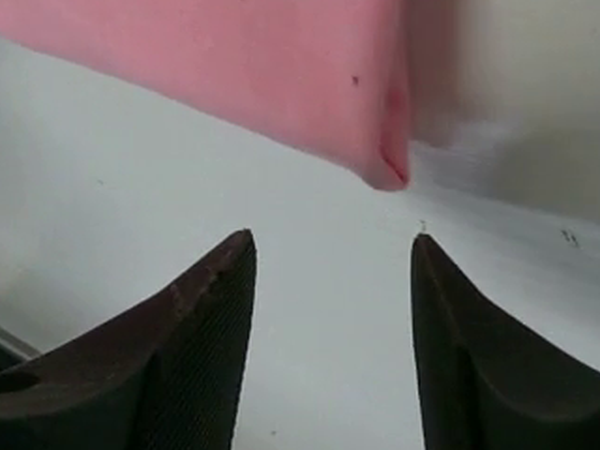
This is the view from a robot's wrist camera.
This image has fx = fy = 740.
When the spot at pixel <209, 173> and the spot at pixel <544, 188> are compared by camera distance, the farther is the spot at pixel <209, 173>.
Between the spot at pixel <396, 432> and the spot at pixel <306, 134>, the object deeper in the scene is the spot at pixel <396, 432>.
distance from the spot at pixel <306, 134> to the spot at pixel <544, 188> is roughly 5.1 cm
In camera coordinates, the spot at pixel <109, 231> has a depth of 28.8 cm.
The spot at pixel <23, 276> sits 39.3 cm from the camera.
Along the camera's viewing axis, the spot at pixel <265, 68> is 15.5 cm out.
